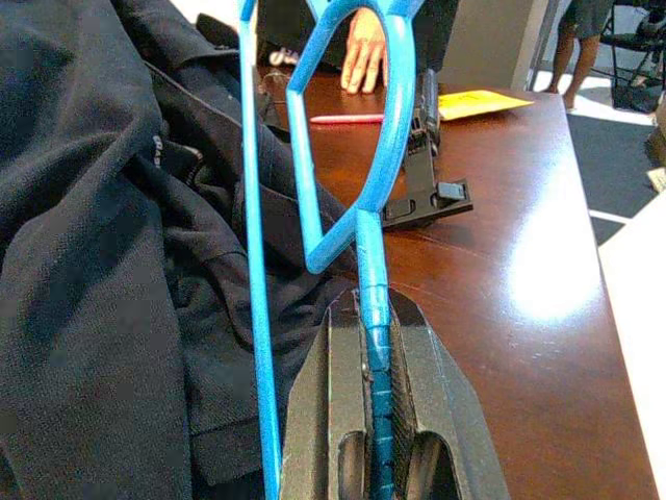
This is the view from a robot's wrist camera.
What's the camera's distance to point <423, 205>? Tell me briefly.
0.320 m from the camera.
depth of point <428, 182>
Answer in a sentence.
The camera is 0.350 m from point <428, 182>.
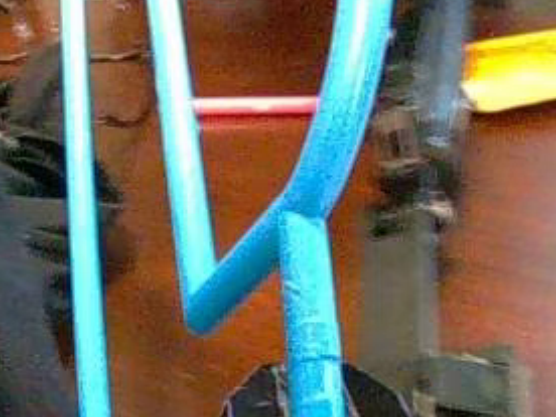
What's the camera's distance to point <518, 411>? Tell me briefly.
0.242 m from the camera.
depth of point <347, 45>
Answer in a sentence.
The camera is 0.101 m from point <347, 45>.
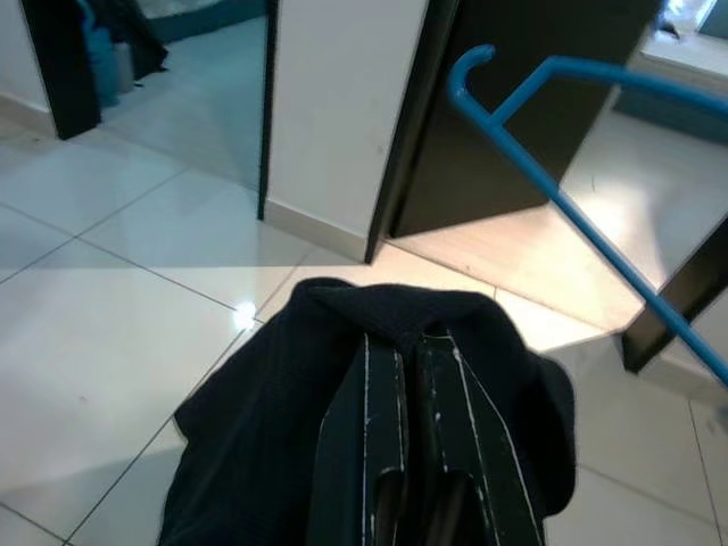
What's the camera's distance to point <711, 476>? Tell me briefly.
1.051 m from the camera.
depth of point <104, 444>
Answer in a sentence.
The camera is 0.882 m from point <104, 444>.
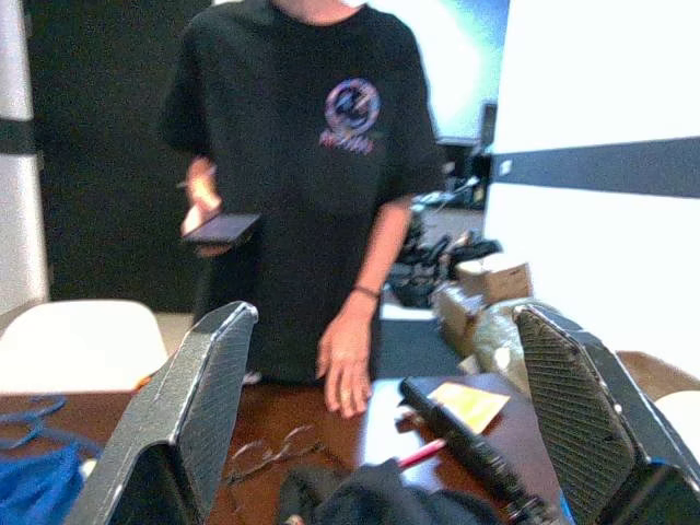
What's the camera's distance to point <657, 468>? Tell me briefly.
0.066 m from the camera.
depth of point <391, 211>
Answer in a sentence.
The camera is 0.860 m from point <391, 211>.
